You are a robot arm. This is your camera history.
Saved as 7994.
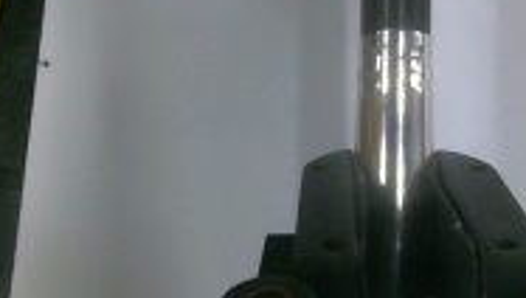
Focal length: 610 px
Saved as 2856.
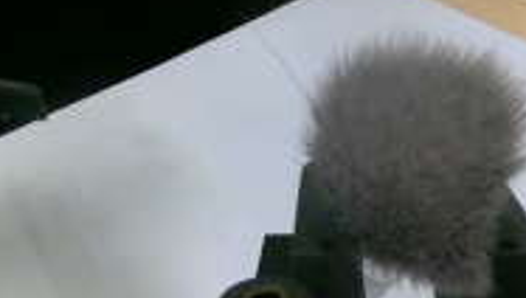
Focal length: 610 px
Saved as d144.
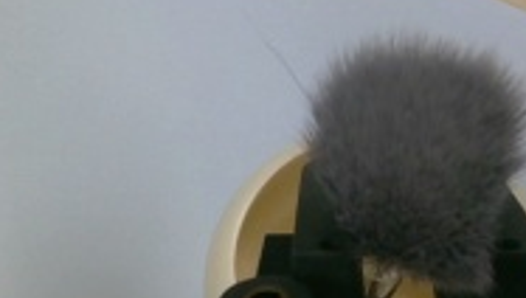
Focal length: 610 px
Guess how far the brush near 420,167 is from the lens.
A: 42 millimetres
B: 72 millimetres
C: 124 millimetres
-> B
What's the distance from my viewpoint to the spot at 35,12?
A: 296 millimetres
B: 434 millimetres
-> B
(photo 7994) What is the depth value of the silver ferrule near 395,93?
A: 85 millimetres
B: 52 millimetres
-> A
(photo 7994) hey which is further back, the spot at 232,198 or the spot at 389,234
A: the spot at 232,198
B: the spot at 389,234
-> A
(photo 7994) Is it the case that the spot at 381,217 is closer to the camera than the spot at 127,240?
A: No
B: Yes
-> B
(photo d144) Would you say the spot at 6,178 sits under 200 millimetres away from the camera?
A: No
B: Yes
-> A
